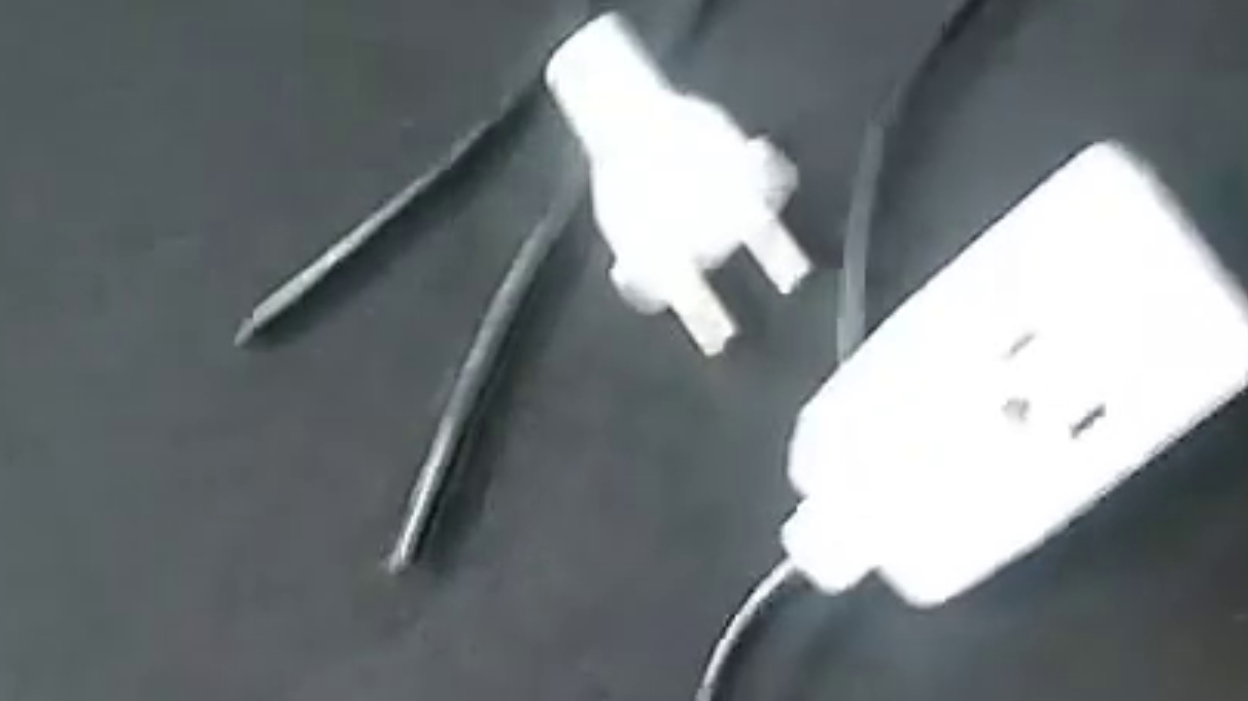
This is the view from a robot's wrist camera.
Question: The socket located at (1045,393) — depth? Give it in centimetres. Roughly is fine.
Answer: Maybe 16 centimetres.

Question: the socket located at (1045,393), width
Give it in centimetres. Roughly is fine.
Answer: That'd be about 3 centimetres.

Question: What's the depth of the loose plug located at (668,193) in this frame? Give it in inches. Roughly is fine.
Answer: 7 inches, roughly.

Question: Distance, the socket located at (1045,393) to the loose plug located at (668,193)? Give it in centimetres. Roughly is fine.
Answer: Close to 6 centimetres.

